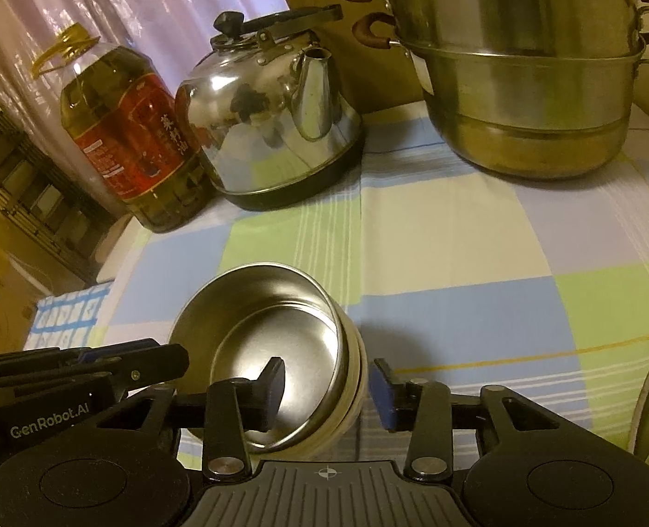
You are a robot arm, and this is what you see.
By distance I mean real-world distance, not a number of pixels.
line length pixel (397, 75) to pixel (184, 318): 465 mm
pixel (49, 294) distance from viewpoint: 1473 mm
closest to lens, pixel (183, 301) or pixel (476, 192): pixel (476, 192)
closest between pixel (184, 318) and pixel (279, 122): pixel (184, 318)
